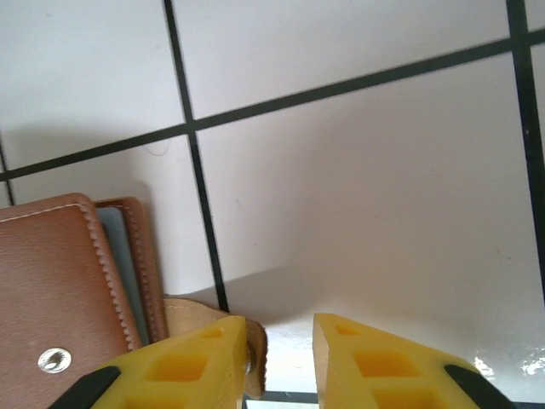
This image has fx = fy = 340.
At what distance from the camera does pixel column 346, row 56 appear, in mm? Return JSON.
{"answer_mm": 100}
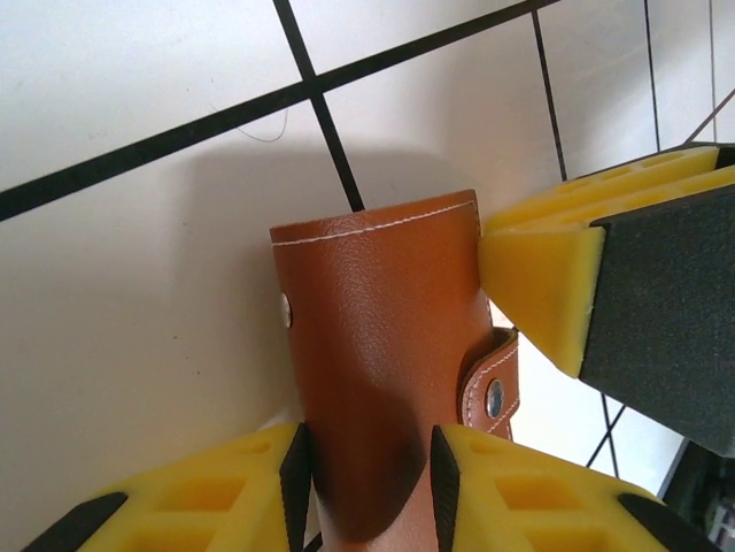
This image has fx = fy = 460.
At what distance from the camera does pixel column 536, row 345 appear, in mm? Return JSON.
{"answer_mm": 107}
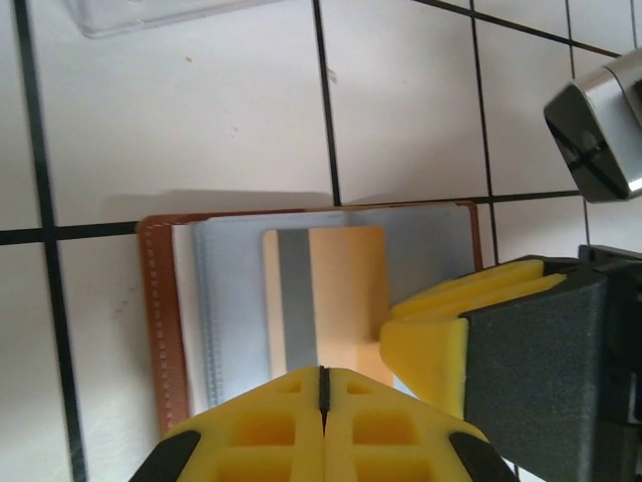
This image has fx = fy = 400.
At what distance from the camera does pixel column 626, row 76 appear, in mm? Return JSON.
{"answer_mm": 112}
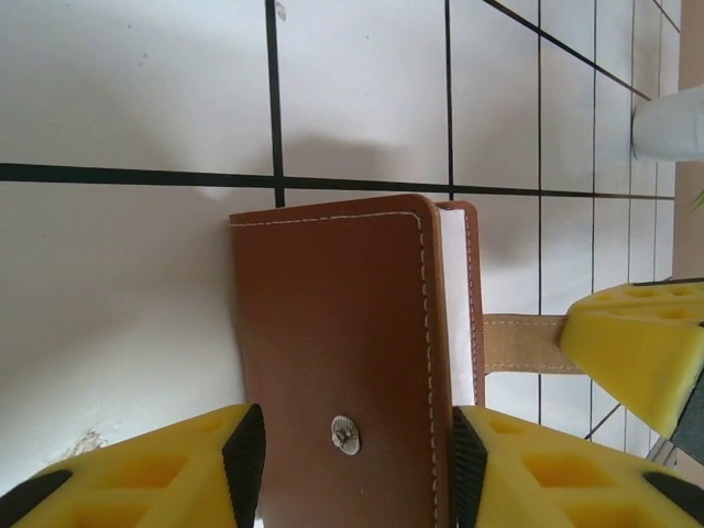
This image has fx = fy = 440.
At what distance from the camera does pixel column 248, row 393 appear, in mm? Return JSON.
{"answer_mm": 135}
